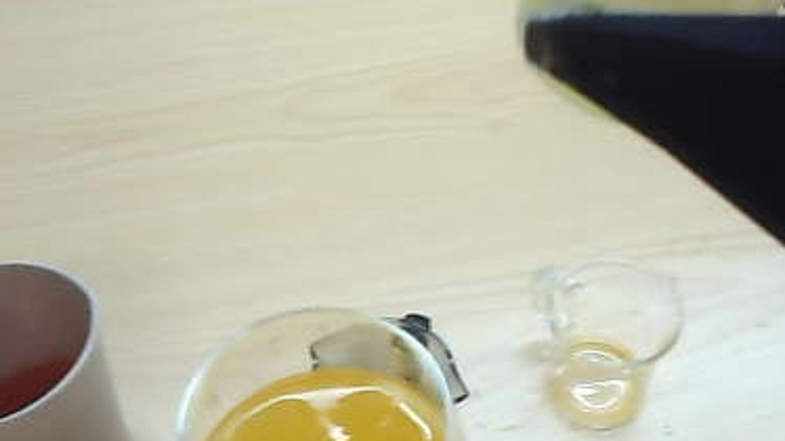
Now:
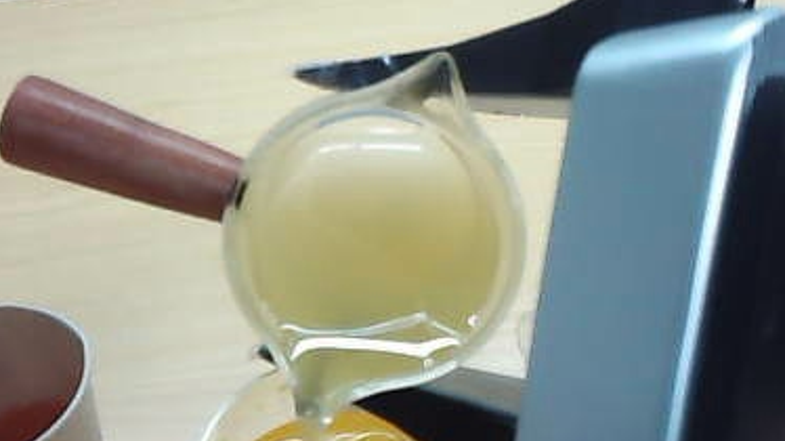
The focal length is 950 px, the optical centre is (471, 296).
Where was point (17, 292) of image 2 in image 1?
[29, 252]
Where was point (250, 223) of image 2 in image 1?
moved
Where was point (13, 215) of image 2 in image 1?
[29, 175]
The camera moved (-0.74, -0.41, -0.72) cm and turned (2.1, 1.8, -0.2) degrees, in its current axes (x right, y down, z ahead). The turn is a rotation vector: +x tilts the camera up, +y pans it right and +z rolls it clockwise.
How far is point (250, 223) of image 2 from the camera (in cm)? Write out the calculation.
Same point in image 1: it moved, so can't triangulate
Estimated depth ≈ 19.4 cm
